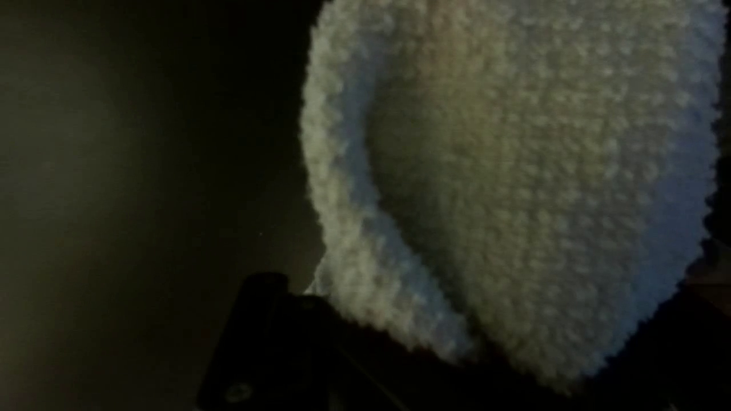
From the camera, how far is the point at [138, 172]?
[A] 8.6cm [B] 13.4cm [C] 20.9cm [D] 5.5cm
Answer:
C
From the camera, how far is the point at [248, 99]?
[A] 40.9cm [B] 188.1cm [C] 19.1cm [D] 87.7cm
Answer:
C
From the camera, how far is the point at [53, 393]?
[A] 28.2cm [B] 42.2cm
Answer:
A
From the camera, how far is the point at [208, 220]?
[A] 15.5cm [B] 22.2cm [C] 10.8cm
Answer:
B
From the camera, how far is the point at [71, 285]?
[A] 23.9cm [B] 3.2cm [C] 12.3cm [D] 6.3cm
Answer:
A
From the camera, how far is the point at [289, 232]?
[A] 7.3cm [B] 22.4cm [C] 10.6cm [D] 15.4cm
Answer:
B
What's the range from the camera to the point at [133, 193]?
[A] 6.2cm [B] 21.4cm [C] 11.5cm
Answer:
B
How much is the distance from the point at [71, 285] to the point at [53, 393]?
[A] 5.4cm [B] 34.3cm [C] 18.6cm [D] 10.1cm
Answer:
D
